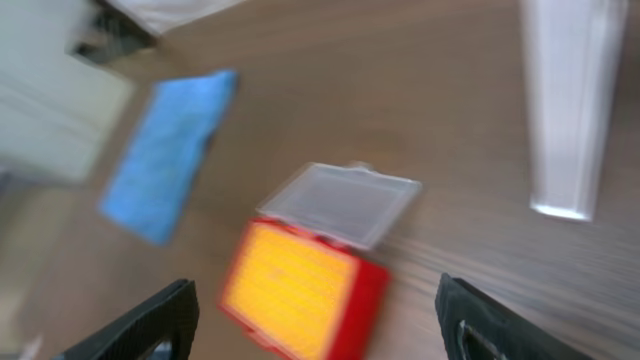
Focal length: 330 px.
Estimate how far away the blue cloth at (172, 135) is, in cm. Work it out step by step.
Actual size ≈ 31.5 cm
Edge pixels: (131, 230), (199, 77)
Size in pixels = sqrt((199 - 131)^2 + (230 - 77)^2) = 167 px
Distance from the camera = focal length * actual size / size in pixels = 330 * 31.5 / 167 = 62.2 cm
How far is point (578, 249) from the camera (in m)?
0.209
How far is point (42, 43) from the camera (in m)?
1.258
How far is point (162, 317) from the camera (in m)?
0.084
